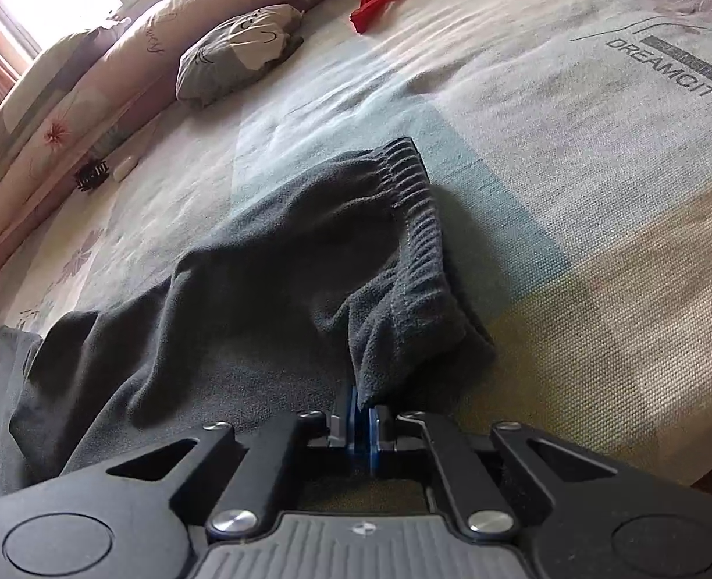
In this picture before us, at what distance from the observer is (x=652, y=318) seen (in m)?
0.129

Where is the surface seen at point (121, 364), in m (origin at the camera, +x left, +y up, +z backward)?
(0.145, -0.046, -0.238)

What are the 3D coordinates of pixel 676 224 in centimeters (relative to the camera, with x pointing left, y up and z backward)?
(-12.7, 2.6, -13.7)

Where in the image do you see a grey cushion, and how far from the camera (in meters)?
(239,49), 0.546 meters

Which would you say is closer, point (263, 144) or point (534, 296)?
point (534, 296)

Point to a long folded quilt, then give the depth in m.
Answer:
(158, 23), 0.719 m

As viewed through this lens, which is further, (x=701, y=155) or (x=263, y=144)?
(x=263, y=144)

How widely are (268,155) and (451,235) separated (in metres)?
0.235

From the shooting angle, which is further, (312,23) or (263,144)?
(312,23)

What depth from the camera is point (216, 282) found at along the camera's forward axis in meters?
0.194

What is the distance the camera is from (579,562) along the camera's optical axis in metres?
0.045

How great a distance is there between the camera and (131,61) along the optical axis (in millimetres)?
739

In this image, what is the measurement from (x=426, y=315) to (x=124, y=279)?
1.163ft

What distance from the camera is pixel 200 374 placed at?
0.188 meters

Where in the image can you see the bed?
(611,158)

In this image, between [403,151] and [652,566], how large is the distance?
0.569ft

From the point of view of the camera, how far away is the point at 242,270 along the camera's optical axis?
19.0 cm

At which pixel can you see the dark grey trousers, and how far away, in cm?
(262,291), 18.4 cm

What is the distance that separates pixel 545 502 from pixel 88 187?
36.88 inches

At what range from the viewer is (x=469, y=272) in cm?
18.1

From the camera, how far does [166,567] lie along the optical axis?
0.151 ft
